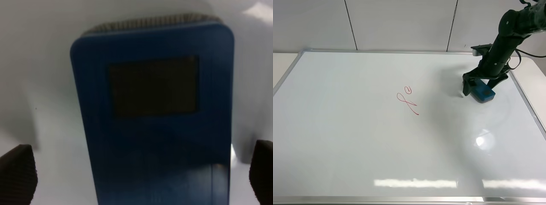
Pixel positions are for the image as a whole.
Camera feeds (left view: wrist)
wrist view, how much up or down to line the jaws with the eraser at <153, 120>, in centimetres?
up 3.2cm
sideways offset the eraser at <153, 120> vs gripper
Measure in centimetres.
right 0.2cm
